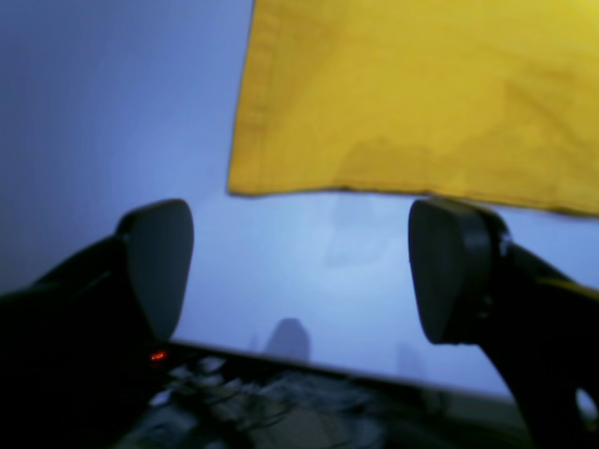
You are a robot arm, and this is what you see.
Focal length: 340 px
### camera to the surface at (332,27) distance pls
The camera is 25.6 centimetres from the surface at (332,27).

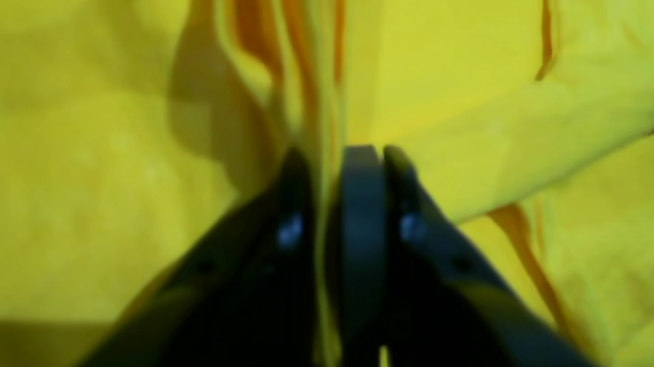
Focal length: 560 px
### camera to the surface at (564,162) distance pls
The camera is 15.2 centimetres from the surface at (564,162).

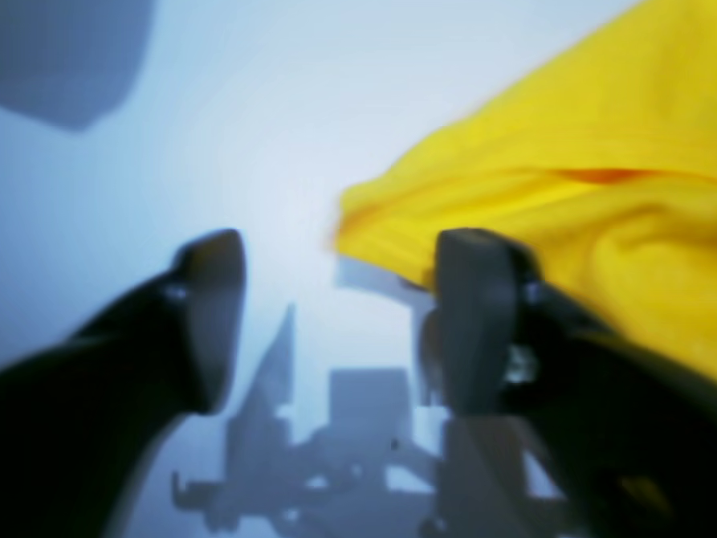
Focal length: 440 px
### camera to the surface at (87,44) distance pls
The camera is 26.2 centimetres from the surface at (87,44).

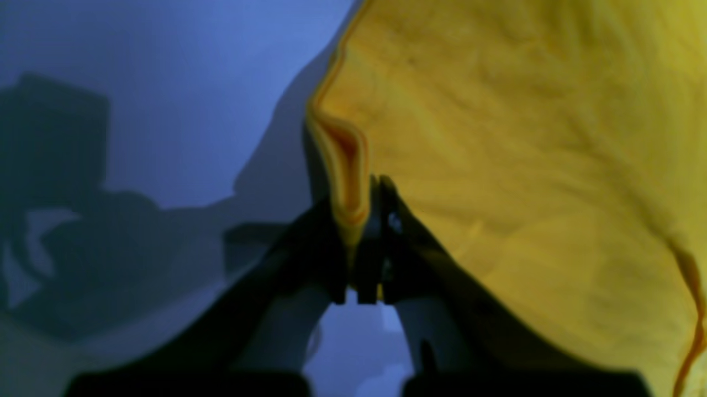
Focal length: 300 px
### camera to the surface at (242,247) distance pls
The camera is 12.3 centimetres from the surface at (242,247).

